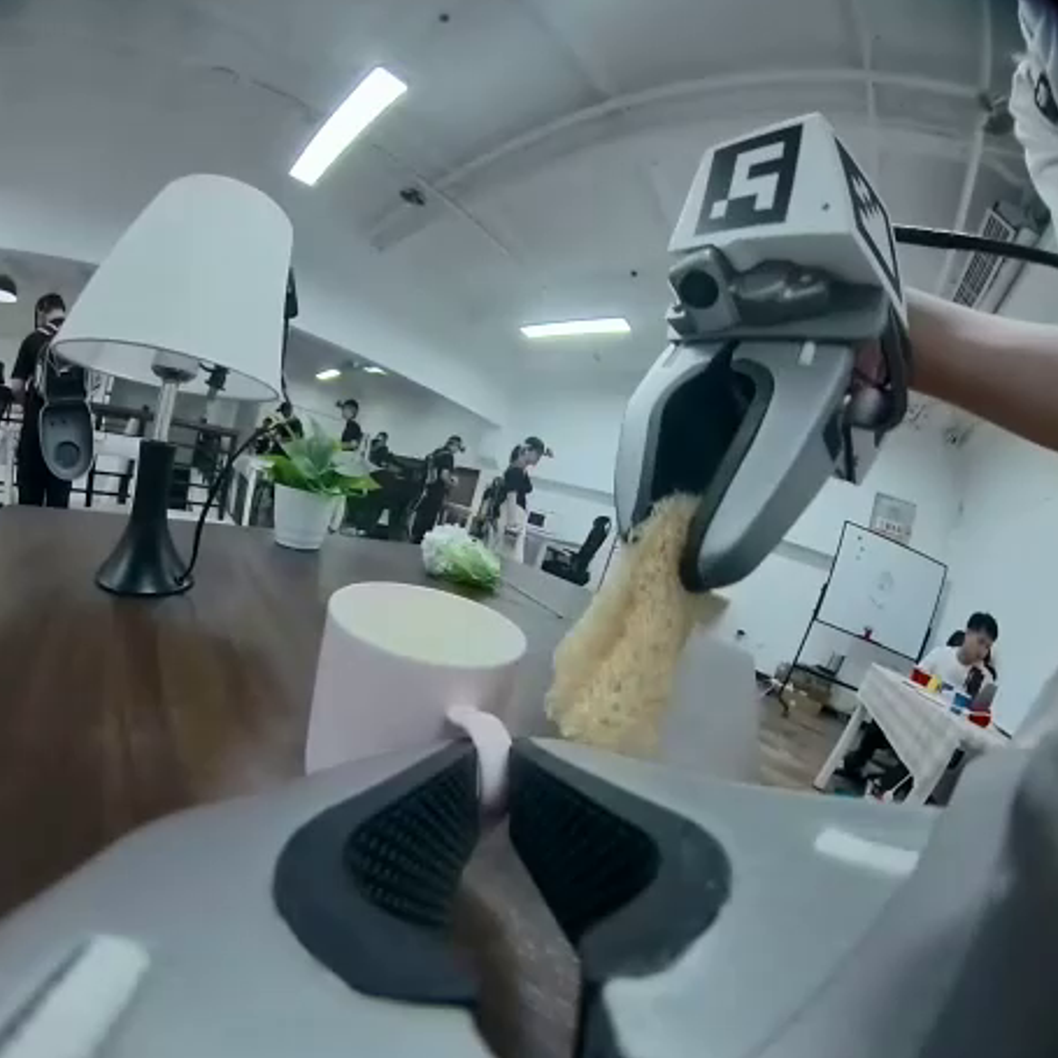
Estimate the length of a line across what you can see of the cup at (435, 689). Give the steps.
True size: about 6.4 cm
Edges: (316, 671), (505, 700)
Apparent size = sqrt((505 - 316)^2 + (700 - 671)^2) = 191 px
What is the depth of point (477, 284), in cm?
317.0
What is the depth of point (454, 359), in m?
4.041
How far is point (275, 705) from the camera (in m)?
0.178
